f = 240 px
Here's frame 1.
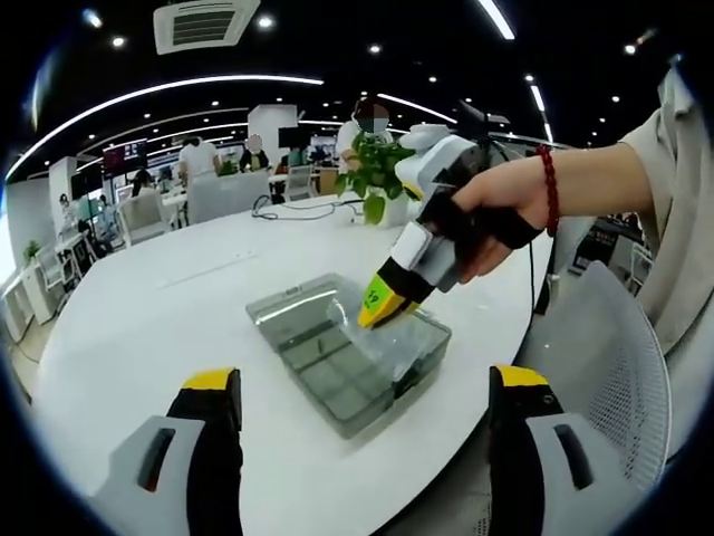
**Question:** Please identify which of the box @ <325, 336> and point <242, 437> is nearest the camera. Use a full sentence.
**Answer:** Looking at the box @ <325, 336> and point <242, 437>, what sits nearer the lens is point <242, 437>.

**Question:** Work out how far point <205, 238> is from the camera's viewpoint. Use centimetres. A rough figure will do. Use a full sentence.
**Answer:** Along the camera's viewing axis, point <205, 238> is 69 centimetres out.

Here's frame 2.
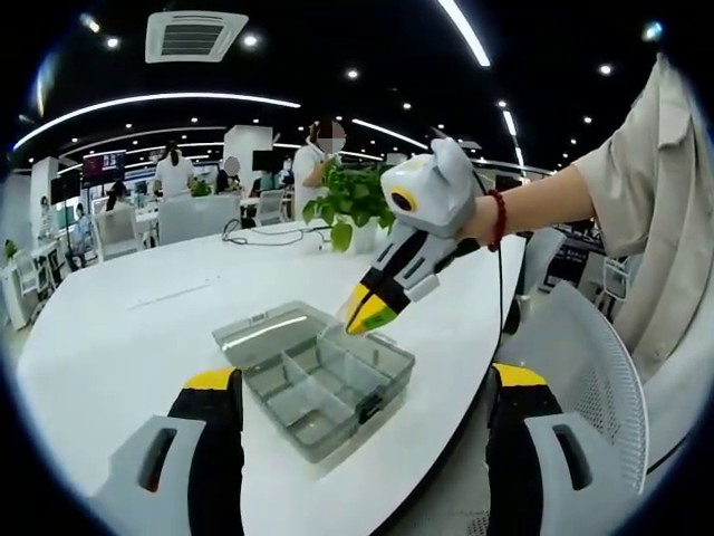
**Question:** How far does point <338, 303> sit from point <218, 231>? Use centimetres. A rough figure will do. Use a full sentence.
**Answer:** A string stretched from point <218, 231> to point <338, 303> would measure 93 centimetres.

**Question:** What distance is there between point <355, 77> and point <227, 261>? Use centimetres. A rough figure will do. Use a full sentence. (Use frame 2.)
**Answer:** The actual distance between point <355, 77> and point <227, 261> is close to 416 centimetres.

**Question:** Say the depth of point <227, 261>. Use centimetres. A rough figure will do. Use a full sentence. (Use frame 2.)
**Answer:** The distance between the lens and point <227, 261> is 64 centimetres.

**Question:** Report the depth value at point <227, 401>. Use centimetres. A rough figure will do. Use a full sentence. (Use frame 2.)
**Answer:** In camera coordinates, point <227, 401> has a depth of 7 centimetres.

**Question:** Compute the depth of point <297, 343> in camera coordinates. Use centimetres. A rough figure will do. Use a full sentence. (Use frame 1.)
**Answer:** Point <297, 343> lies at roughly 24 centimetres from the camera.

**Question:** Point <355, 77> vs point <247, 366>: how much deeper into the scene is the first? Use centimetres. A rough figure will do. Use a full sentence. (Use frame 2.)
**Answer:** Seen from the camera, point <355, 77> lies further off than point <247, 366> by about 291 centimetres.

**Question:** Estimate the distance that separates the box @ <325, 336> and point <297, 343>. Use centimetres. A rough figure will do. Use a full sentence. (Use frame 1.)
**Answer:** The 3D distance between the box @ <325, 336> and point <297, 343> comes to 4 centimetres.

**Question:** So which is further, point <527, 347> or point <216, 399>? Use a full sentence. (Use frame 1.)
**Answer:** Of the two, point <527, 347> and point <216, 399>, the farther is point <527, 347>.

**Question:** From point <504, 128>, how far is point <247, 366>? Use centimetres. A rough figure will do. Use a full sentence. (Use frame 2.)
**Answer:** The segment joining point <504, 128> and point <247, 366> has a length of 585 centimetres.

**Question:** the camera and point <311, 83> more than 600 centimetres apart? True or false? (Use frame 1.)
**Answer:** false

